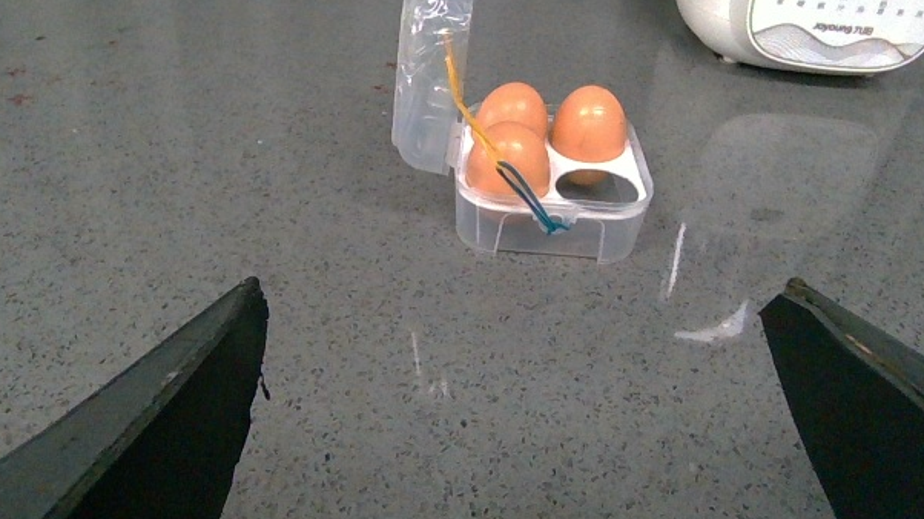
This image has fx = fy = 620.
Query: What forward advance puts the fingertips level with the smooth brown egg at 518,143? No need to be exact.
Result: 19 cm.
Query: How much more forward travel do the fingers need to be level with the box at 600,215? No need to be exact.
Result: 17 cm.
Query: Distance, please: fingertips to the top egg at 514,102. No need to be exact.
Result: 24 cm.
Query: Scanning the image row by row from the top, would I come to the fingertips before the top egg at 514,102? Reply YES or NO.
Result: NO.
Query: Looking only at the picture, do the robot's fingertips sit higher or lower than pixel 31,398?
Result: Higher.
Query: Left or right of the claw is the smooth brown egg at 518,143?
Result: Right.
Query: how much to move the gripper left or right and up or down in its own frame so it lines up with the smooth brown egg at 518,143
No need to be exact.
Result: 2 cm to the right, 7 cm down.
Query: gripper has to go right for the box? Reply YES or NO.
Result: YES.
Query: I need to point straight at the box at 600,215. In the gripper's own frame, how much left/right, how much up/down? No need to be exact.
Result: 6 cm to the right, 10 cm down.
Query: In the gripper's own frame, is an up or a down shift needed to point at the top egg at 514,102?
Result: Down.
